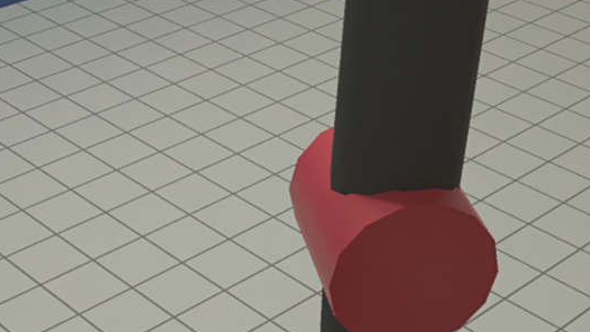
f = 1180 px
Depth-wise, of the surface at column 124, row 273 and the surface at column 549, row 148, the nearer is the surface at column 124, row 273.
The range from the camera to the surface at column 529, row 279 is 87.5 cm.
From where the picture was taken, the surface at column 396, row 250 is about 58.8 cm away.
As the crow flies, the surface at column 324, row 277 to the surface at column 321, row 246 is 1.8 cm.
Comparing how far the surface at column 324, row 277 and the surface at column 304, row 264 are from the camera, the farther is the surface at column 304, row 264.
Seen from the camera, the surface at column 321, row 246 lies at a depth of 60.8 cm.
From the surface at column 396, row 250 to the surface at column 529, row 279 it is 31.4 cm.
